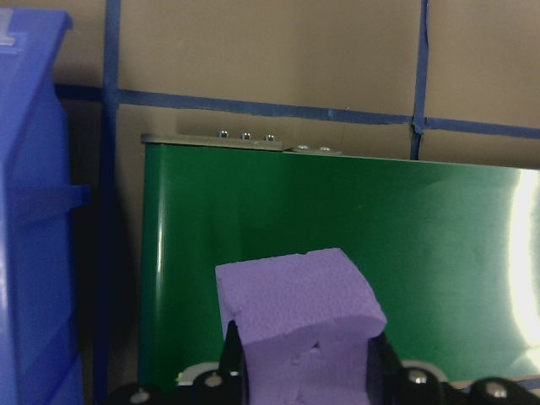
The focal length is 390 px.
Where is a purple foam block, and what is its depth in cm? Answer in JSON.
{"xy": [306, 312], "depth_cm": 14.3}
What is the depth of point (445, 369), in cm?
26.4
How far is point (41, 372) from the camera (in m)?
0.190
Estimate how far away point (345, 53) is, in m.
0.304
